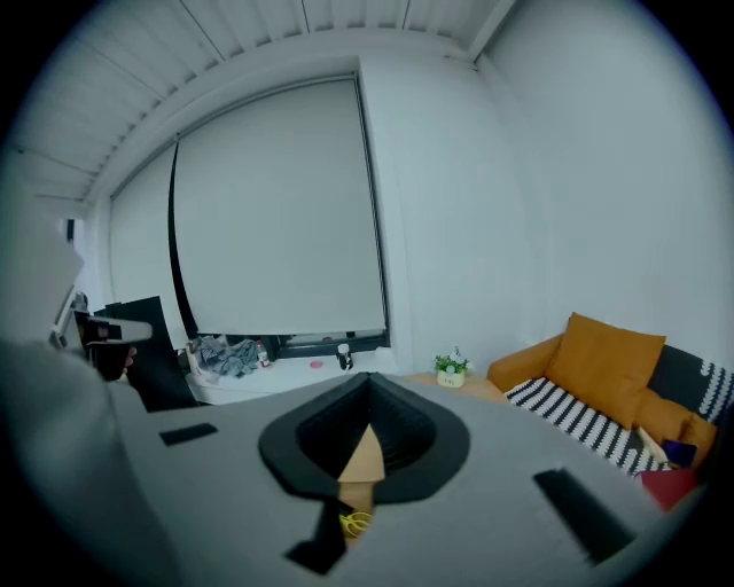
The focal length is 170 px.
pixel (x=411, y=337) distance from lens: 37.0 in
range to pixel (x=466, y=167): 32.2 in
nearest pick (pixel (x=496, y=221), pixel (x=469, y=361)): Pixel (x=469, y=361)
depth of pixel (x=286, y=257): 40.8 in
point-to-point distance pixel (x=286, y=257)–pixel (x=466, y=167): 48.7 in
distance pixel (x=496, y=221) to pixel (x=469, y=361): 31.9 in
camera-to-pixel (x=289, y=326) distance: 43.3 in
